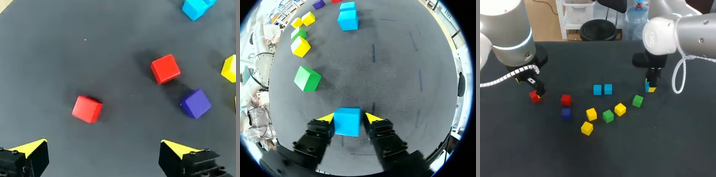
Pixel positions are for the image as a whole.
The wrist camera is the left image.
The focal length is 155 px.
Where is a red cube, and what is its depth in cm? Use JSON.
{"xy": [86, 109], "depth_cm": 20.9}
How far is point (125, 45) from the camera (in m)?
0.238
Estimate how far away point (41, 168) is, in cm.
9.2
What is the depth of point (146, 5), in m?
0.239
